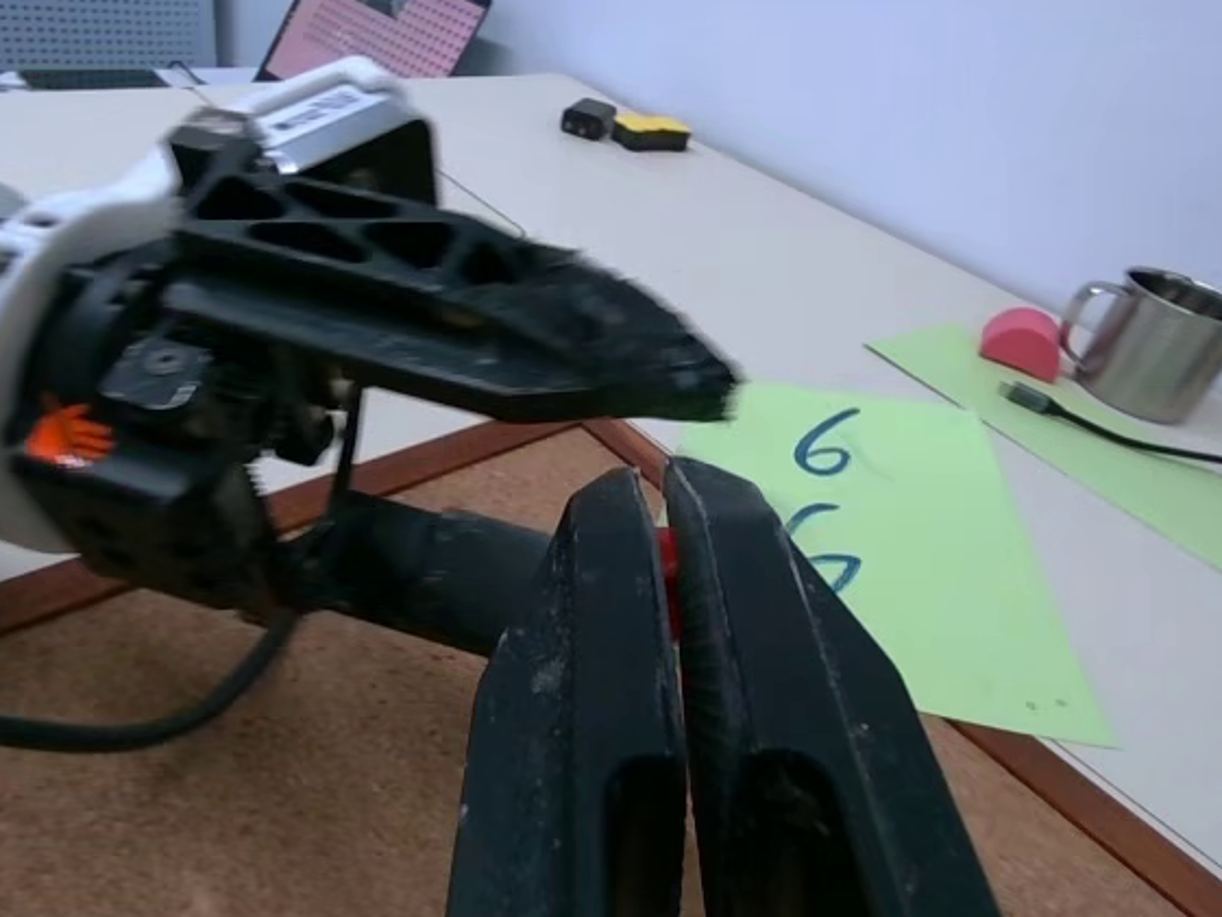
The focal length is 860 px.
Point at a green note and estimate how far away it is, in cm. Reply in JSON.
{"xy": [922, 549], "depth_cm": 34.8}
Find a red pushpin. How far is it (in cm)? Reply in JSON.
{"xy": [1020, 336], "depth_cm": 51.1}
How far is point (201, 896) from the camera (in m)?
0.180
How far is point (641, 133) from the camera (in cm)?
73.5
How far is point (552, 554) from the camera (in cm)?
8.0
